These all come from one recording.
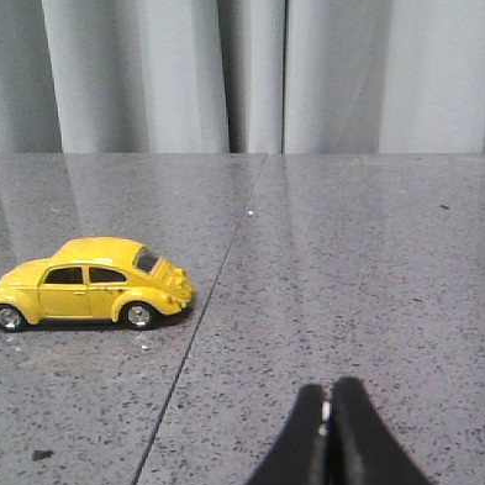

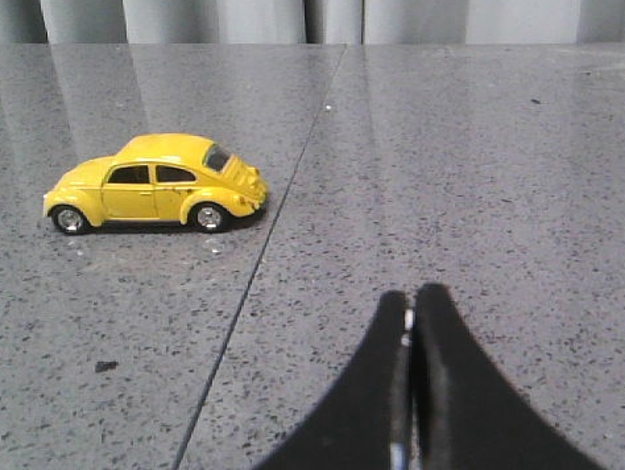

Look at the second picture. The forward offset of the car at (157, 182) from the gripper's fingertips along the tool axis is 19.6 cm.
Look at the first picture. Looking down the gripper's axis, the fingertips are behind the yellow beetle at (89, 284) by 19.6 cm.
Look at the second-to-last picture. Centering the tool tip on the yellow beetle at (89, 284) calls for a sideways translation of 12.8 cm to the left.
